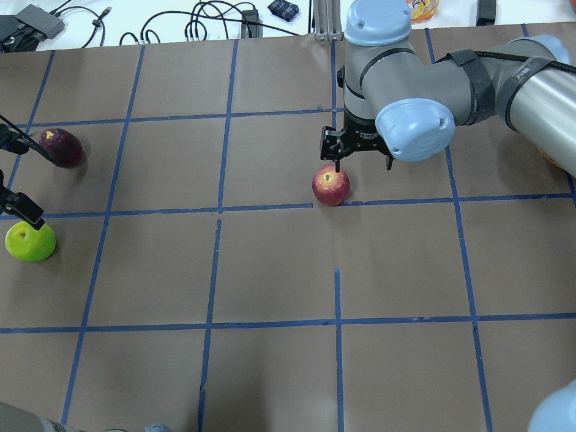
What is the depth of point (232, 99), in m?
1.008
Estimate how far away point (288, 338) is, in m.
0.776
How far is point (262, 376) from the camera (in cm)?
75.3
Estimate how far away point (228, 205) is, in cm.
90.0
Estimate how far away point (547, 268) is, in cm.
80.6
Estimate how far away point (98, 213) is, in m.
0.905
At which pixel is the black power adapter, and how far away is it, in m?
(486, 2), 1.175 m
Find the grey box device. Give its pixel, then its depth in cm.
(49, 25), 122.8 cm
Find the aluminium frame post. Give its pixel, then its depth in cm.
(327, 5), 97.6 cm
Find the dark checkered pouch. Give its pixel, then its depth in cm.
(286, 11), 121.0 cm
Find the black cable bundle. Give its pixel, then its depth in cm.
(249, 18), 118.6 cm
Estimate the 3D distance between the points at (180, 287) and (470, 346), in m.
0.550
